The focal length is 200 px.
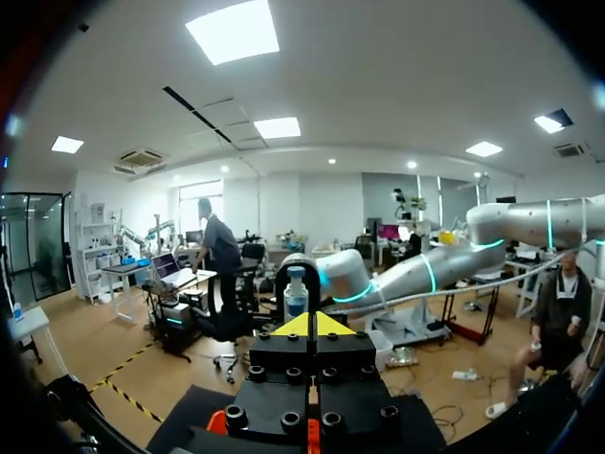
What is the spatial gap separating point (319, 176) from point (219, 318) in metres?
4.275

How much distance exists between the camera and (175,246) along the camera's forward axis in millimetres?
2519

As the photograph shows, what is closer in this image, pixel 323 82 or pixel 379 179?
pixel 323 82

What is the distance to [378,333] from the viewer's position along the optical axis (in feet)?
4.859

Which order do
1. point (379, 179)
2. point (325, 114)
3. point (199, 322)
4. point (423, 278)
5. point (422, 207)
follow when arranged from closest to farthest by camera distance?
point (423, 278) < point (199, 322) < point (422, 207) < point (325, 114) < point (379, 179)

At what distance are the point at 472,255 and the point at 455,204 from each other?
6050mm

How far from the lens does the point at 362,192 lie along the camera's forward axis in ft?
16.406

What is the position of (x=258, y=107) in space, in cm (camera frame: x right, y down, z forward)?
(-53.6, -144.4, 211.6)

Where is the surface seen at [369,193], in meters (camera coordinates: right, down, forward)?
(1.703, -0.864, 5.001)

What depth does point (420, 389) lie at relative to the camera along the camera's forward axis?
961 millimetres

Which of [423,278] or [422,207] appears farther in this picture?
[422,207]

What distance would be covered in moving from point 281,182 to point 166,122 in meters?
3.329

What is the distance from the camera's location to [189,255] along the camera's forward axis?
463.7 cm

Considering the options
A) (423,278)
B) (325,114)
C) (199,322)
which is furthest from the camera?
(325,114)

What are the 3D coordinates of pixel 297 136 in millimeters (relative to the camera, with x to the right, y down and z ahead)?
(-96, -1477, 3087)

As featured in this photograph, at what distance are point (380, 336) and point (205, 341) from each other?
1.817m

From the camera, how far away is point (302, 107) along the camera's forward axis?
219.3 centimetres

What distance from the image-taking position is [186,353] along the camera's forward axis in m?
1.508

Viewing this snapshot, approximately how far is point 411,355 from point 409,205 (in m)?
1.495

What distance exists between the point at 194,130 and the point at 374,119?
252.7 cm

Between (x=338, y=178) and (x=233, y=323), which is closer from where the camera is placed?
(x=233, y=323)

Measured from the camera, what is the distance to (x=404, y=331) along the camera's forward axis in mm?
1718

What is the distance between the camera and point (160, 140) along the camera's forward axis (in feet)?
7.723
